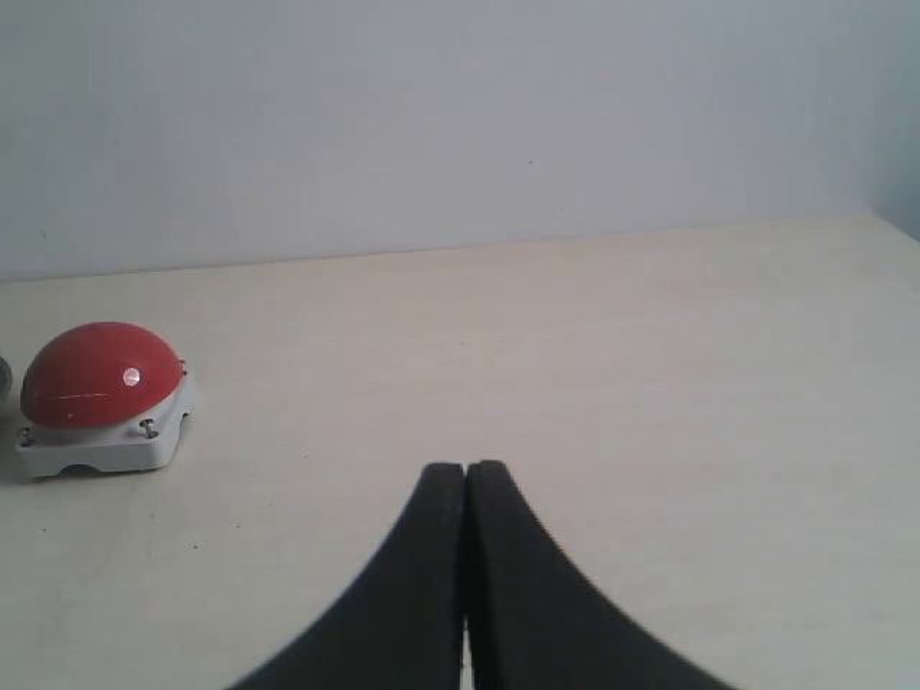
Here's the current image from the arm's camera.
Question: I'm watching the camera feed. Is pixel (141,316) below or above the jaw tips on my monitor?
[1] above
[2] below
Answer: 1

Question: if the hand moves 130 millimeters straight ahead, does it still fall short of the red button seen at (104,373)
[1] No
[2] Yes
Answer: 2

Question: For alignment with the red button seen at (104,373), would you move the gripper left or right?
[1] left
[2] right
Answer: 1

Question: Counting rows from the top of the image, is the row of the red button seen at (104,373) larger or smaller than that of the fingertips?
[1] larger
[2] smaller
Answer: 2

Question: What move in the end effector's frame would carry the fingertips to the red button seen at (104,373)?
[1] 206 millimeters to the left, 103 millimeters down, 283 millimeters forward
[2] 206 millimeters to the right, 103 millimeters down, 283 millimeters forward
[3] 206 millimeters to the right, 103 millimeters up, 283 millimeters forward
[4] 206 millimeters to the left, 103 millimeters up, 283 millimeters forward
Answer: 1

